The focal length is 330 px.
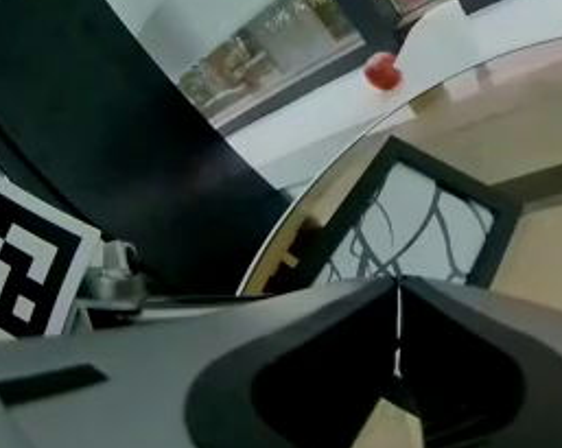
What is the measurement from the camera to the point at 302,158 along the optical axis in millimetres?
765

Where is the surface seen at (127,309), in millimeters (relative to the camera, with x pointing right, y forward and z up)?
(-71, 163, -40)

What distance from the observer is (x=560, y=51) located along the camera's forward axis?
24.4 centimetres

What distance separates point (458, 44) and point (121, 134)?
2.191 ft

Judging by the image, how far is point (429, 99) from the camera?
38.3 cm

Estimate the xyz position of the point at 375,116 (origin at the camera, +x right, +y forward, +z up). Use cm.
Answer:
(16.9, 58.4, 19.7)

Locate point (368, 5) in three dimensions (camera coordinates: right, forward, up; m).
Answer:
(0.168, 0.616, 0.482)

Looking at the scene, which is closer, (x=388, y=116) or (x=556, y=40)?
(x=556, y=40)

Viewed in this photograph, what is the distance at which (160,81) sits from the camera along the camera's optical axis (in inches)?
29.10

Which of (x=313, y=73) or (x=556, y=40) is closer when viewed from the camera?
(x=556, y=40)

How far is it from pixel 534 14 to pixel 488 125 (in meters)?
0.299

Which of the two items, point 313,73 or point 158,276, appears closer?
point 158,276

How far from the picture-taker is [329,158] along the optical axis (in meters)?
0.732

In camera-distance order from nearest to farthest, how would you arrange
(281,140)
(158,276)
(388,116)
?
(388,116) → (158,276) → (281,140)

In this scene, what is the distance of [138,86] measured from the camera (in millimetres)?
701

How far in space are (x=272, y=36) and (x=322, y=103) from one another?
17.58 inches

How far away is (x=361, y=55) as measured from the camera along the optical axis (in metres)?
0.778

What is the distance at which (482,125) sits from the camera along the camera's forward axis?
14.32 inches

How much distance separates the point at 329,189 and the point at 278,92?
0.679 m

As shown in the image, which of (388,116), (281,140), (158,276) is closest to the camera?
(388,116)

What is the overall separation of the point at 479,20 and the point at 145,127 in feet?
2.466

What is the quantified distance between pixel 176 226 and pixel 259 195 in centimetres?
23.9

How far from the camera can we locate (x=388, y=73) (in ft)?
1.890
